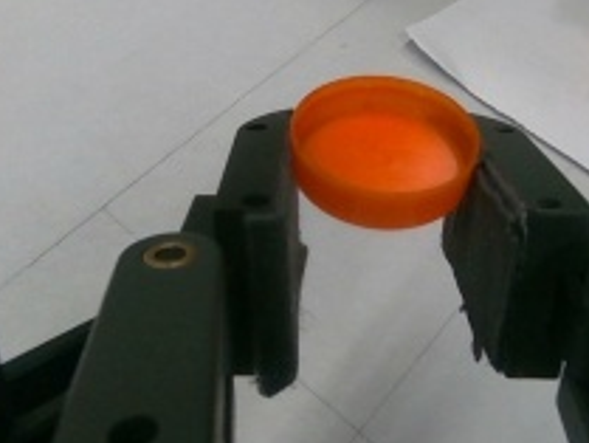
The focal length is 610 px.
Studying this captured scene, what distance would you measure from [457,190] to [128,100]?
12.8 cm

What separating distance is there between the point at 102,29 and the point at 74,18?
0.01 metres

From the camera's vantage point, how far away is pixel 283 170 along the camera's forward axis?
93mm

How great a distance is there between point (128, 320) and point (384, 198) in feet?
0.15

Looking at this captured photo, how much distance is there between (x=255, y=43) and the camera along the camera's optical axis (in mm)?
206

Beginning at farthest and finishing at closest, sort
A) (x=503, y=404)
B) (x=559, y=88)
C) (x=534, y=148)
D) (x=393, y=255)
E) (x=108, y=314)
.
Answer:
(x=559, y=88) → (x=393, y=255) → (x=503, y=404) → (x=534, y=148) → (x=108, y=314)

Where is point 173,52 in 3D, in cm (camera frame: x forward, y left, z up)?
(20.5, 4.0, 5.6)

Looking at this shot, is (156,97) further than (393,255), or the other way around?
(156,97)

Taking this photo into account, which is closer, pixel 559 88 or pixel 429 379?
pixel 429 379

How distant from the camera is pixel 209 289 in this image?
72 millimetres

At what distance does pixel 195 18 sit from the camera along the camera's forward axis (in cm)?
21.4

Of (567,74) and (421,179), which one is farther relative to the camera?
(567,74)

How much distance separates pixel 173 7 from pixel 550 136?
13.5cm

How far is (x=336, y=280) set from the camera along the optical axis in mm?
157

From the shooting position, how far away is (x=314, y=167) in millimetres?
98

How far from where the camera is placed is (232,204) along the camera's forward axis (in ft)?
0.27

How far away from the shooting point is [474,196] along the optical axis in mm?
97

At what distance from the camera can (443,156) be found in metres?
0.10

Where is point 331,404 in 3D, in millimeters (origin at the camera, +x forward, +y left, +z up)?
(140, -9, -42)

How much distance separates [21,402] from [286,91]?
140 millimetres

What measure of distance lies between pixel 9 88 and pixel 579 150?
0.18m

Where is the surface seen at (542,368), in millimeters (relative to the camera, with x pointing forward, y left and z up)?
(88, -37, -22)

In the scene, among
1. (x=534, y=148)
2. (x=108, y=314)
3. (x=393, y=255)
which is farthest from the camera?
(x=393, y=255)
